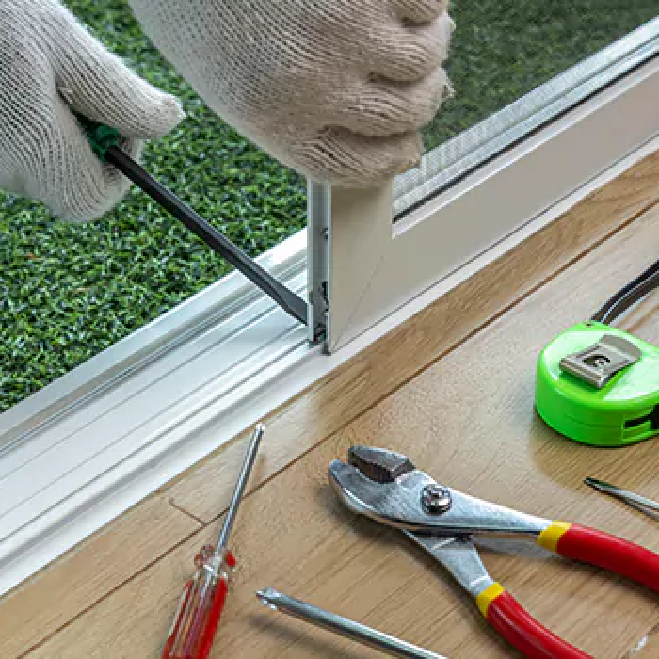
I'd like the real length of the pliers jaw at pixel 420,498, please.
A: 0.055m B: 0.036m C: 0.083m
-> C
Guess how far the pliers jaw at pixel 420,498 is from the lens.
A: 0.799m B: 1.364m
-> A
